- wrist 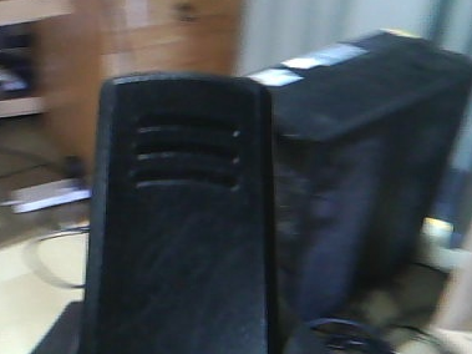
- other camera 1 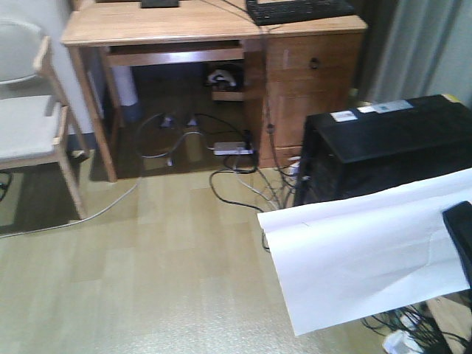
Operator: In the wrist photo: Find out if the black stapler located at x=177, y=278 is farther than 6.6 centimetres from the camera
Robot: Yes
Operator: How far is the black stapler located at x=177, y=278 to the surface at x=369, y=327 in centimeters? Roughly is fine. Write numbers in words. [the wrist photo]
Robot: One hundred forty-two centimetres
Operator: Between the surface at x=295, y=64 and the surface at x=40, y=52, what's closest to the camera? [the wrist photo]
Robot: The surface at x=295, y=64
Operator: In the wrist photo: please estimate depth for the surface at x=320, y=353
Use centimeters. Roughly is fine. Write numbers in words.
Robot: Ten centimetres
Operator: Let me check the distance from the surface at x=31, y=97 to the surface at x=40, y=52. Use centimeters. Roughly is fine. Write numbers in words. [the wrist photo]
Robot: Twenty-four centimetres
